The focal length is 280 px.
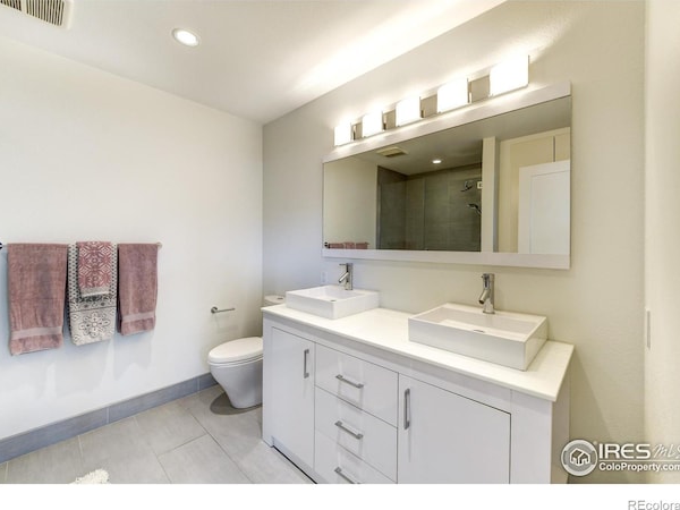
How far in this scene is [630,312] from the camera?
111 centimetres

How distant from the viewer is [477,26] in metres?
1.45

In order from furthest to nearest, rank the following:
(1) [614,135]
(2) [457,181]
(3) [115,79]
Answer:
(3) [115,79], (2) [457,181], (1) [614,135]

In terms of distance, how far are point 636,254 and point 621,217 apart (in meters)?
0.15

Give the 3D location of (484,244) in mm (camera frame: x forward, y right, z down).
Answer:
(1444, 737, -54)

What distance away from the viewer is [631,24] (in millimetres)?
1099

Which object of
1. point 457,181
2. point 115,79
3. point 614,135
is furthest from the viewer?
point 115,79

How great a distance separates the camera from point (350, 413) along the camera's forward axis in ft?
4.34

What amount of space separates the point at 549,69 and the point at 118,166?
2.62 meters

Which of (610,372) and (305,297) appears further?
(305,297)

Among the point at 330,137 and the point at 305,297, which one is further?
the point at 330,137

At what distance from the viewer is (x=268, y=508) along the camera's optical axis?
67 centimetres

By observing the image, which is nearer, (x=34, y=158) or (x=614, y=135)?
(x=614, y=135)

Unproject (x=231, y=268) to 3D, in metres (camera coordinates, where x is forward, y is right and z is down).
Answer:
(2.63, -1.02, 0.12)

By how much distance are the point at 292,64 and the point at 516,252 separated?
69.9 inches

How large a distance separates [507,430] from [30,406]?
2569 millimetres

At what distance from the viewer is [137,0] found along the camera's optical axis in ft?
4.50

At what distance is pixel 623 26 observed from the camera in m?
1.11

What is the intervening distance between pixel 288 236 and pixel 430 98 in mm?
1551

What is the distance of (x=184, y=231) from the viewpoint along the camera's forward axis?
232cm

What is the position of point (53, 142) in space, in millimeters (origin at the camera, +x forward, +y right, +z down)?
(1742, -1786, -703)

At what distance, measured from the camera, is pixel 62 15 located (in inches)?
56.6

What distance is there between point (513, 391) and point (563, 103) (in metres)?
1.21
